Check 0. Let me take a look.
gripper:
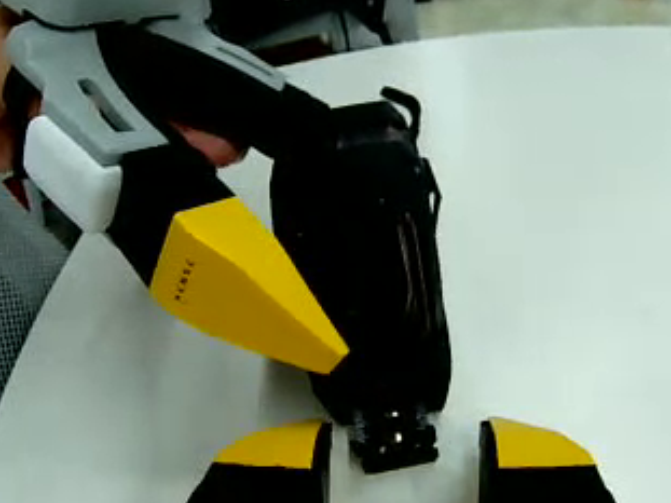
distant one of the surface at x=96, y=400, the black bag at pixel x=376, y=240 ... The surface at x=96, y=400.
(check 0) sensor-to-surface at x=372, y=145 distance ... 13.8 cm.
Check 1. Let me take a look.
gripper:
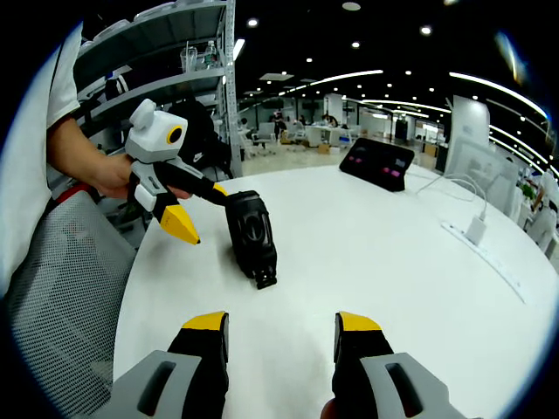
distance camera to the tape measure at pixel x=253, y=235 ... 19.4 cm.
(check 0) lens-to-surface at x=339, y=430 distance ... 15.9 cm.
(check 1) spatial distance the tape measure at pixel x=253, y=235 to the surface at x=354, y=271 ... 12.7 cm.
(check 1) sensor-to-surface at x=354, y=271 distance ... 20.7 cm.
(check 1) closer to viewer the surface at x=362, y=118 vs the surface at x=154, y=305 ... The surface at x=154, y=305.
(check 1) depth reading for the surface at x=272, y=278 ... 20.3 cm.
